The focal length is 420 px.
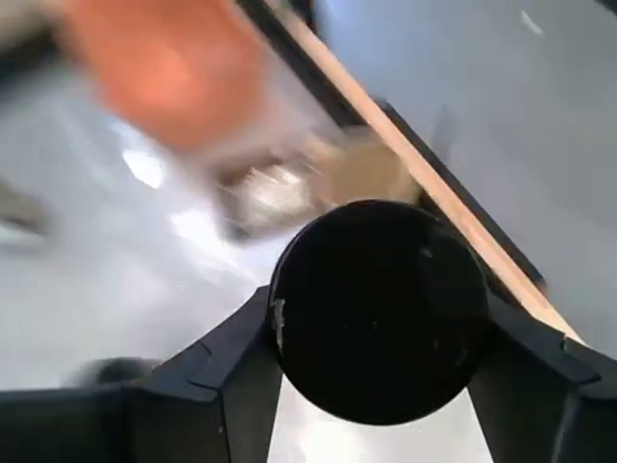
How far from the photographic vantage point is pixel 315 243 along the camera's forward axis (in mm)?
89

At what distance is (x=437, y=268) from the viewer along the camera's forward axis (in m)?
0.09

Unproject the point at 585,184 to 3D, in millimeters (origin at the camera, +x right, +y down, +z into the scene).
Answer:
(845, -143, 1217)

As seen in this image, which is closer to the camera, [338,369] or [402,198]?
[338,369]

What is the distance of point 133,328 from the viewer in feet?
1.22

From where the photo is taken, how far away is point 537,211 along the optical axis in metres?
1.21

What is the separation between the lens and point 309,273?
87mm

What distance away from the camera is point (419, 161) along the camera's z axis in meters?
0.37

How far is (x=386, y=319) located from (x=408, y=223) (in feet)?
0.07

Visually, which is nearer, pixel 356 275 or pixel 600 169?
pixel 356 275

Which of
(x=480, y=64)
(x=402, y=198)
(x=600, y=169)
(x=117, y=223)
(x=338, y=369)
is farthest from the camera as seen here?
(x=480, y=64)

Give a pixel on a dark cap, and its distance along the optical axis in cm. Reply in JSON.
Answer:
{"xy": [381, 309], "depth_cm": 8.5}

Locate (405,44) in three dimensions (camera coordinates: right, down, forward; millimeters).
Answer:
(354, -679, 1494)

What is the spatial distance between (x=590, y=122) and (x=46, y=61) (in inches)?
56.91

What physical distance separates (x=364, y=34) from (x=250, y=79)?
4.369 feet

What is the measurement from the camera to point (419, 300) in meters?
0.08

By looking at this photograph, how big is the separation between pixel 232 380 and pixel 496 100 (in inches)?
59.69

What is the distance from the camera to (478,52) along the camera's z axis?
1435 mm
